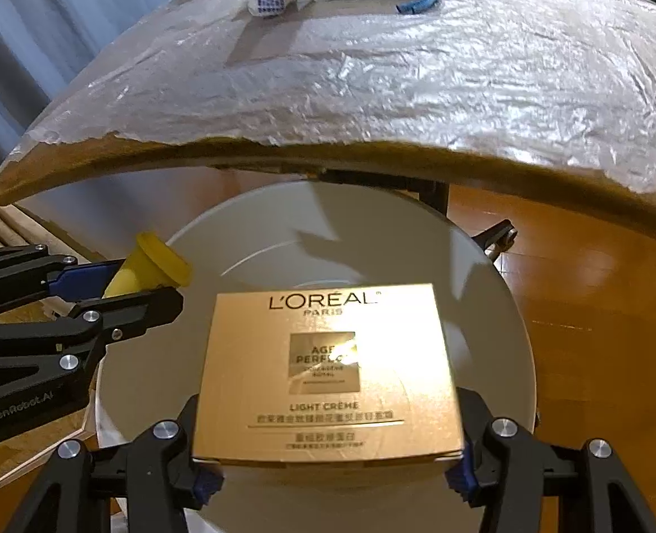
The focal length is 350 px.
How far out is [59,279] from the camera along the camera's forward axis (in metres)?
0.14

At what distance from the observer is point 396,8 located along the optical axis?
0.445ft

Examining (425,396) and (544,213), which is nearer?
(425,396)

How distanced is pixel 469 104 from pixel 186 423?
12.6 cm

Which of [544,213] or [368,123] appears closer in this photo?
[368,123]

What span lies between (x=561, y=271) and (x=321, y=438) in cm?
113.7

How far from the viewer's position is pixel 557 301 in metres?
0.88

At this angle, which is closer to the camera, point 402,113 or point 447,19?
point 402,113

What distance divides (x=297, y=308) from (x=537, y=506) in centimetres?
7.3

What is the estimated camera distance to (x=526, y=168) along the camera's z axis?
0.08 metres

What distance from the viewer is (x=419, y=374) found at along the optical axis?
75mm

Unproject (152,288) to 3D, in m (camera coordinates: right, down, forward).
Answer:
(-0.081, 0.009, 0.145)

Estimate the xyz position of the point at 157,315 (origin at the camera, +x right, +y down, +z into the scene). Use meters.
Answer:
(-0.075, 0.021, 0.138)

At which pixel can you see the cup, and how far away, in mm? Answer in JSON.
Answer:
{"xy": [149, 266], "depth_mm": 141}

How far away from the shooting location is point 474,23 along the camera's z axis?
0.12 meters

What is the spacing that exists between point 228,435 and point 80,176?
168 millimetres

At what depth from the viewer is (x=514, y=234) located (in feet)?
3.30

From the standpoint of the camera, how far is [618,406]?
0.67 metres
